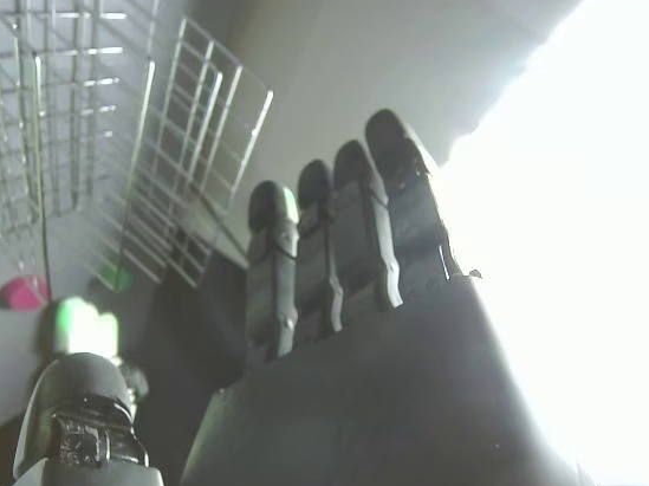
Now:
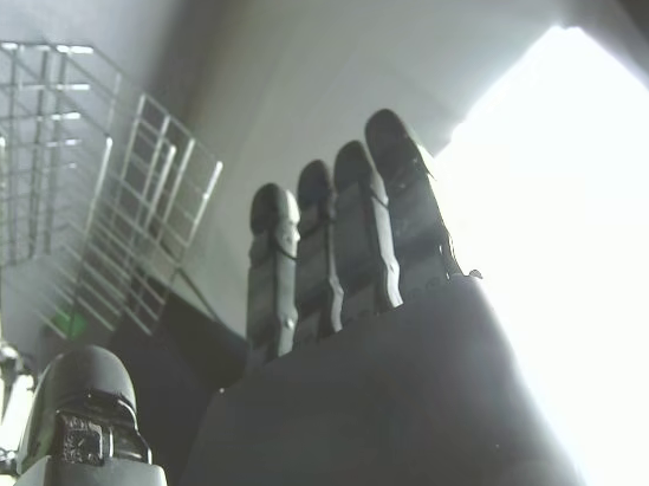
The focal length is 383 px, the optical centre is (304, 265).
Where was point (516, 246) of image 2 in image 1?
[598, 191]
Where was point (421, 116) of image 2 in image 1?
[495, 39]
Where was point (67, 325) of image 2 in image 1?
[115, 277]
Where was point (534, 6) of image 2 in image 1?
out of view
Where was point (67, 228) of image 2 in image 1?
[109, 177]
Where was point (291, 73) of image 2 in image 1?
out of view
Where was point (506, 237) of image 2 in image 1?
[587, 180]
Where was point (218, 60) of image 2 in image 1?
out of view
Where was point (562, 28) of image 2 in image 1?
out of view
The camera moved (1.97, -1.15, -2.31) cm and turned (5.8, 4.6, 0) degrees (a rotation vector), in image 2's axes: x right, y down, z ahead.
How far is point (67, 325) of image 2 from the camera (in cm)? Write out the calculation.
In image 1: (115, 277)
Lens distortion: small
With the camera's turn undone = (115, 277) rotated by (-5.8, -4.6, 0) degrees = (73, 318)
Shift in y = 318 - 325 = -7 px, too small to triangulate
Estimated depth ≈ 50.4 cm
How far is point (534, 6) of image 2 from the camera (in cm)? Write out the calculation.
In image 1: out of view, so can't triangulate
Estimated depth ≈ 30.3 cm
